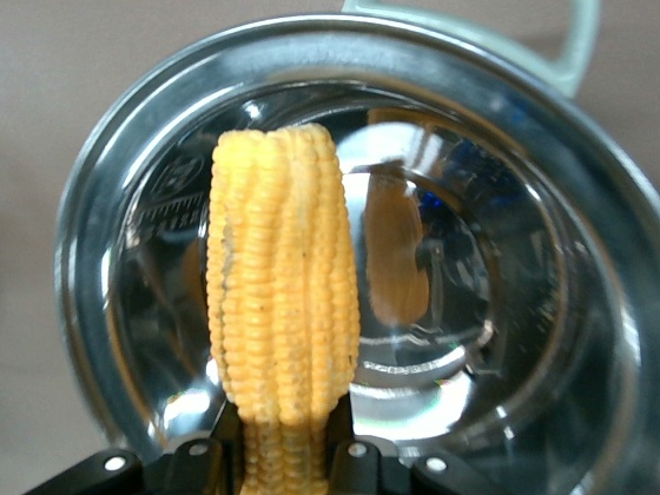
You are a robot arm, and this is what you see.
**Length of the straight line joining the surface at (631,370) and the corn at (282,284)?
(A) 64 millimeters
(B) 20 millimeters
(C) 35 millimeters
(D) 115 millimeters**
(D)

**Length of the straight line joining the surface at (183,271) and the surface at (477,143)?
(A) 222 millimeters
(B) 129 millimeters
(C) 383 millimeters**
(B)

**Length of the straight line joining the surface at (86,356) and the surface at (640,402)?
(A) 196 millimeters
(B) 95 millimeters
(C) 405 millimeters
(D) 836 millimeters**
(A)

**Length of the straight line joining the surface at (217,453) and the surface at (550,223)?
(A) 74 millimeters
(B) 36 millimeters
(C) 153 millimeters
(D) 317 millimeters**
(C)

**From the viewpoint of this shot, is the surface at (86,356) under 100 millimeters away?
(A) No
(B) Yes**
(A)

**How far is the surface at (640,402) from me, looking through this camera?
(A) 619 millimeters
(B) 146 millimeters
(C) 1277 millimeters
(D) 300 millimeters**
(B)

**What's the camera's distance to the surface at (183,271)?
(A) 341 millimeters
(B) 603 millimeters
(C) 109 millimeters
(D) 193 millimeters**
(D)

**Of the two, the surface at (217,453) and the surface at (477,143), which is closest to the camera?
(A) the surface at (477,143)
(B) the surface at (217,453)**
(B)

